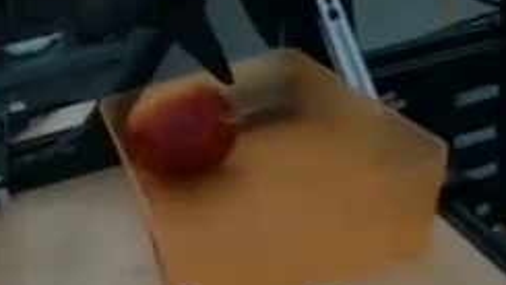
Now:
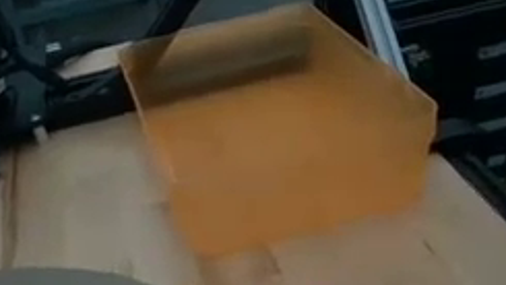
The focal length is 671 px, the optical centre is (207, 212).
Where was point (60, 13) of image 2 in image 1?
[31, 76]
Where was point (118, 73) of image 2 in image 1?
[91, 127]
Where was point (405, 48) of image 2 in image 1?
[384, 96]
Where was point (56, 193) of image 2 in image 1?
[18, 259]
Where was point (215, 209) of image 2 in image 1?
[190, 273]
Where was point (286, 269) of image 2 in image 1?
out of view
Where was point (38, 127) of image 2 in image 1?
out of view
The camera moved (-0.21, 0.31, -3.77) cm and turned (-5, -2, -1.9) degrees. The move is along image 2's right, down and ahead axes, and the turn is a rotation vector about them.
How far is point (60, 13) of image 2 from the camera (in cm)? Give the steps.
In image 1: (31, 76)
Lens distortion: small
With the camera's turn undone = (31, 76) rotated by (5, 2, 1.9) degrees = (58, 10)
Parallax in y = 10 - 13 = -3 px, too small to triangulate
Depth: about 287.9 cm
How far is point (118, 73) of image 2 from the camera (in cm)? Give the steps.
In image 1: (91, 127)
Lens distortion: small
With the camera's turn undone = (91, 127) rotated by (5, 2, 1.9) degrees = (117, 64)
Parallax in y = 64 - 73 = -9 px, too small to triangulate
Depth: about 66.0 cm
